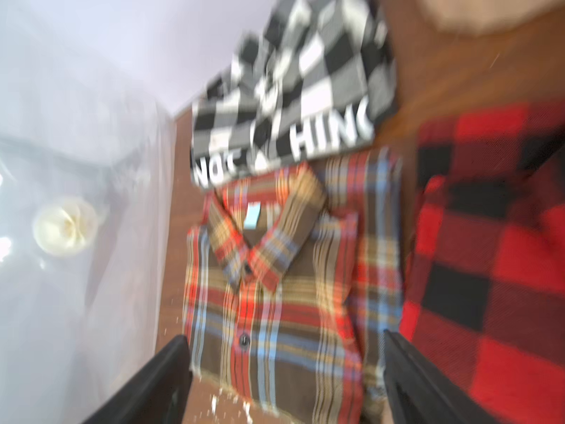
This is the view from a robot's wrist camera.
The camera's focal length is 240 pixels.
<question>What is the distance that the fingertips are from the plaid shirt @ x=281, y=286?</question>
<answer>17.9 cm</answer>
